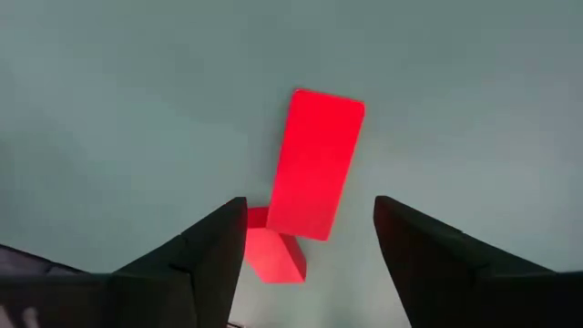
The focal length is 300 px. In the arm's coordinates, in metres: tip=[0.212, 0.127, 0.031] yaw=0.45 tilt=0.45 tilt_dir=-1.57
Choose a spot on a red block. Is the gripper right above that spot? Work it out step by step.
Red block: at (315, 164)
Going straight down, the gripper lands at: (325, 177)
Error right in the picture ~ -0.005 m
Error up in the picture ~ 0.006 m
Picture right, in the arm's axes = (cos(yaw), sin(yaw)) = (cos(0.45), sin(0.45)) = (0.900, 0.435)
Picture up, in the arm's axes = (-sin(yaw), cos(yaw)) = (-0.435, 0.900)
Move = error right * picture right + error up * picture up = -0.005 * (0.900, 0.435) + 0.006 * (-0.435, 0.900) = (-0.007, 0.003) m
New position = tip + move = (0.212, 0.127) + (-0.007, 0.003) = (0.205, 0.130) m
Length of the move = sqrt((-0.007)**2 + 0.003**2) = 0.008 m
Lined up (within 0.02 m)? 0.008 < 0.02, so yes
